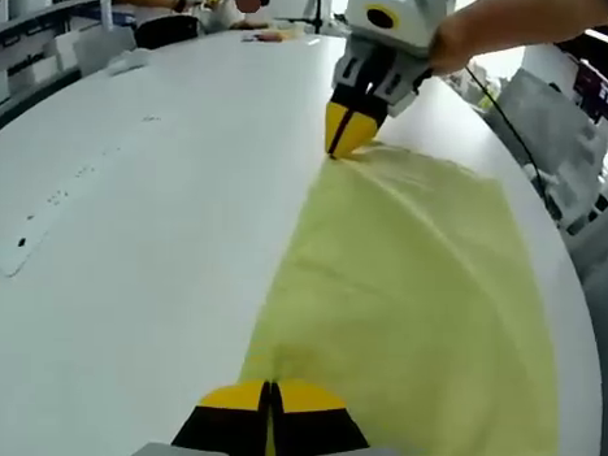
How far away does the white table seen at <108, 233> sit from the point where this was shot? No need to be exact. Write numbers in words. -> sixteen centimetres
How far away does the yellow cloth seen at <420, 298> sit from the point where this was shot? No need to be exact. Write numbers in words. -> sixteen centimetres
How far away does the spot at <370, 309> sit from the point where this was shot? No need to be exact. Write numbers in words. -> fifteen centimetres
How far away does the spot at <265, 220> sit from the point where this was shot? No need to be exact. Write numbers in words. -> nineteen centimetres
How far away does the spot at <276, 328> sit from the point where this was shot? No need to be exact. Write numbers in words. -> thirteen centimetres
